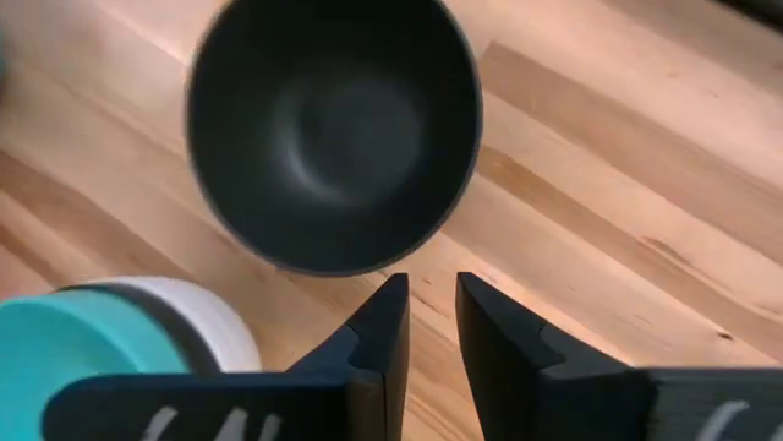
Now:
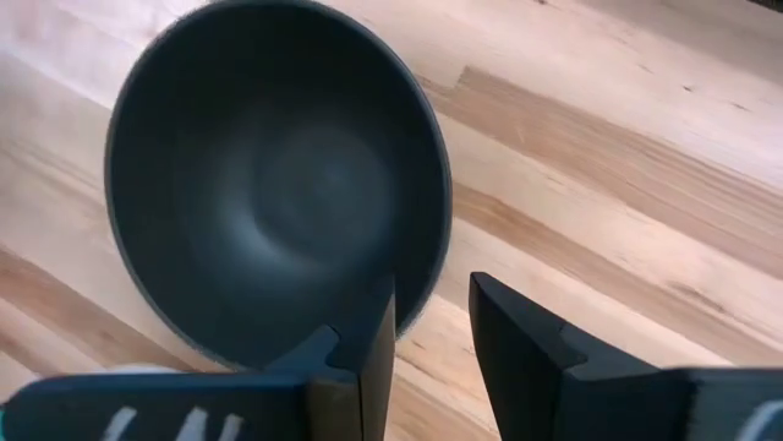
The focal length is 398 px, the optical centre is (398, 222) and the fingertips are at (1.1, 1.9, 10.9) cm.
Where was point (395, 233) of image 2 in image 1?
[418, 171]
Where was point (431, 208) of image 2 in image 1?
[457, 159]
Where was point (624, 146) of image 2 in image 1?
[618, 119]
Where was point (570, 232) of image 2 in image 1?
[568, 189]
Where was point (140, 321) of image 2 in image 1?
[170, 247]
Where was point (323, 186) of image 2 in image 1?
[361, 129]
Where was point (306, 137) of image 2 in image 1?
[350, 86]
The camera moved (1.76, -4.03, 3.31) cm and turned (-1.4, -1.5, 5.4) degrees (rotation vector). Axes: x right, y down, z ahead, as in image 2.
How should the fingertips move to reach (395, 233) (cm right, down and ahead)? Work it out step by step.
Same point in image 1: (418, 171)
Lens distortion: small
Corrected for the turn = (418, 171) rotated by (1.4, 1.5, -5.4) degrees = (423, 159)
Disparity in y = 159 - 233 = -74 px
Pixels from centre = 159 - 222 = -63 px
Depth = (focal length · move down - pixels from centre · move ahead) / disparity = (398 · (-4.03) - (-63) · 3.31) / (-74) = (-1603.94 - (-208.53)) / (-74) = -1395.41 / (-74) = 18.9 cm
Right of the camera = (x - centre x) · depth / focal length = (395 - 398) · 18.9 / 398 = -0.1 cm
Down from the camera = (y - centre y) · depth / focal length = (233 - 222) · 18.9 / 398 = 0.5 cm
Offset = (right, down, depth) - fingertips = (-0.1, 0.5, 18.9) - (1.1, 1.9, 10.9) = (-1.2, -1.4, 8.0) cm
Would the fingertips close on that exact spot? no
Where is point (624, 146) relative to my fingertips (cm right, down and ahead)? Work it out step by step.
Same point in image 1: (618, 119)
Lens distortion: small
Corrected for the turn = (618, 119) rotated by (1.4, 1.5, -5.4) degrees = (622, 86)
Disparity in y = 86 - 146 = -60 px
Pixels from centre = 86 - 222 = -136 px
Depth = (focal length · move down - pixels from centre · move ahead) / disparity = (398 · (-4.03) - (-136) · 3.31) / (-60) = (-1603.94 - (-450.16)) / (-60) = -1153.78 / (-60) = 19.2 cm
Right of the camera = (x - centre x) · depth / focal length = (624 - 398) · 19.2 / 398 = 10.9 cm
Down from the camera = (y - centre y) · depth / focal length = (146 - 222) · 19.2 / 398 = -3.7 cm
Offset = (right, down, depth) - fingertips = (10.9, -3.7, 19.2) - (1.1, 1.9, 10.9) = (9.8, -5.6, 8.3) cm
Would the fingertips close on that exact spot? no
